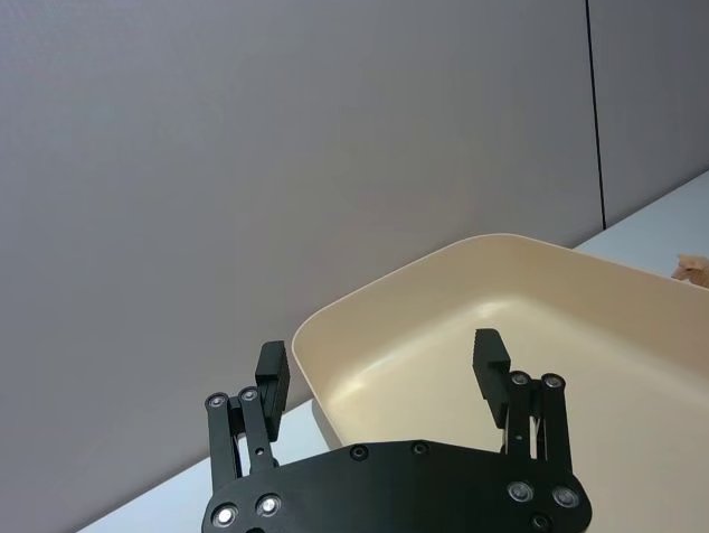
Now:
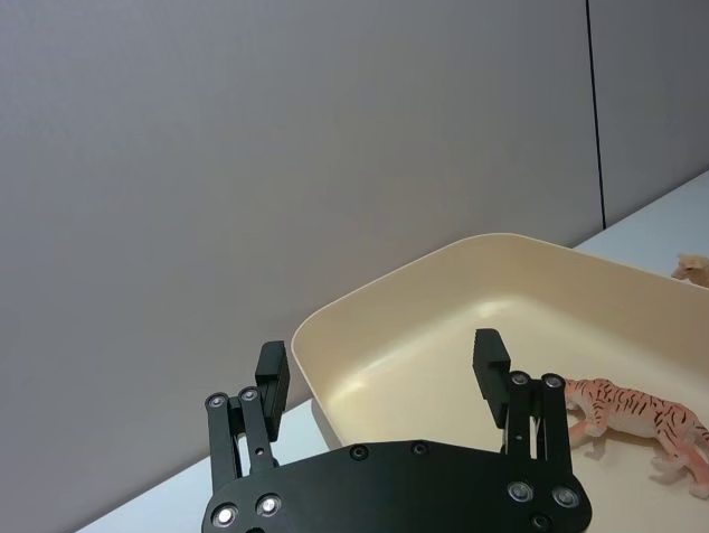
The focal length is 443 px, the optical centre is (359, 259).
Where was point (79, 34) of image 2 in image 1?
[81, 34]
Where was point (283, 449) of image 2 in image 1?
[283, 449]
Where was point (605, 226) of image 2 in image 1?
[605, 226]
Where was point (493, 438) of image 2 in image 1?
[493, 438]
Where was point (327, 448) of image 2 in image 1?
[327, 448]
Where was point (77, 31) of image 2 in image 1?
[79, 32]
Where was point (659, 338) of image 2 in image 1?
[659, 339]
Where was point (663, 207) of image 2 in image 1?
[663, 208]
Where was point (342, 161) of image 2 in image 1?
[343, 162]
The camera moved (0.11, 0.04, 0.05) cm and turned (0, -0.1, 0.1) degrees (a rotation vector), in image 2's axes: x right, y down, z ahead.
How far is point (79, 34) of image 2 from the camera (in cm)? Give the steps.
Match in image 1: (81, 34)
Lens distortion: small
Without the rotation = (81, 34) rotated by (0, 0.1, -0.1) degrees = (82, 35)
Shift in x = 82 − 79 = 3 px, too small to triangulate
Estimated depth ≈ 27.2 cm
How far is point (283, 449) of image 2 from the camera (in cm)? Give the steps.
Match in image 1: (283, 449)
Lens distortion: small
Without the rotation = (283, 449) rotated by (0, 0.1, -0.1) degrees = (284, 449)
Shift in x = 284 − 283 = 1 px, too small to triangulate
Estimated depth ≈ 37.7 cm
